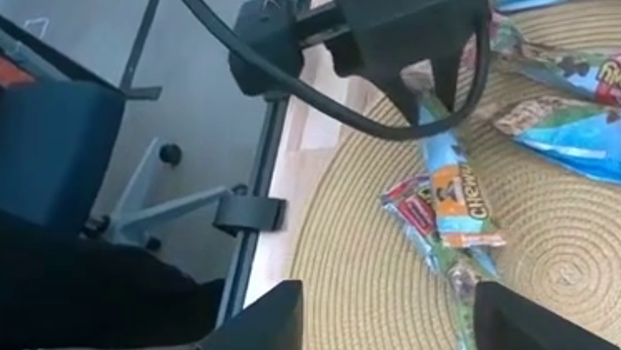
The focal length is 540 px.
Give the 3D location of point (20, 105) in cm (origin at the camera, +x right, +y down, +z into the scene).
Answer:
(-68.2, -16.1, 132.0)

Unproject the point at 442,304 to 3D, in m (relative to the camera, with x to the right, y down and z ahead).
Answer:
(0.077, 0.075, 0.307)

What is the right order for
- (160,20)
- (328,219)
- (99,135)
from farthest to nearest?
(160,20), (99,135), (328,219)

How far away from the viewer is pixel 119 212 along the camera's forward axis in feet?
5.824

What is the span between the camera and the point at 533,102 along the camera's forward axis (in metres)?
0.310

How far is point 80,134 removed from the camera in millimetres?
1152

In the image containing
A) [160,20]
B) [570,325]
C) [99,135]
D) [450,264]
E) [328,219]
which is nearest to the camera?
[570,325]

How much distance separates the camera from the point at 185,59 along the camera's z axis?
2.040 metres

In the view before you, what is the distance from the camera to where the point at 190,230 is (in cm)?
167.5

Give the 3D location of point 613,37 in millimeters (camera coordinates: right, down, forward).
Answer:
(183, -83, 323)

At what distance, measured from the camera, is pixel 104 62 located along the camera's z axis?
91.15 inches

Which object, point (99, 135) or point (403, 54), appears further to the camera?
point (99, 135)

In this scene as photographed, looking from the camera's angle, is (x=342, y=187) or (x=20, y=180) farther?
(x=20, y=180)

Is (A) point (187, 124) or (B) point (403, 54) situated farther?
(A) point (187, 124)

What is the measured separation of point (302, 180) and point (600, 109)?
20.4 centimetres

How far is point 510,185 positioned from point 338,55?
127mm

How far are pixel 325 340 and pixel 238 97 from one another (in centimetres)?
153.0

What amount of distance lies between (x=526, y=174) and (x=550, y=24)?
0.347 feet

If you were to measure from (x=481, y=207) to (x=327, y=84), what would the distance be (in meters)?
0.188

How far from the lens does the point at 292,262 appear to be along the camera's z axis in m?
0.374

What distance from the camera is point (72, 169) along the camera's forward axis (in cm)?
113.0

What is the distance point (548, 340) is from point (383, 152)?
0.301 metres

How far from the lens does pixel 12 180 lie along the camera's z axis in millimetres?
1209
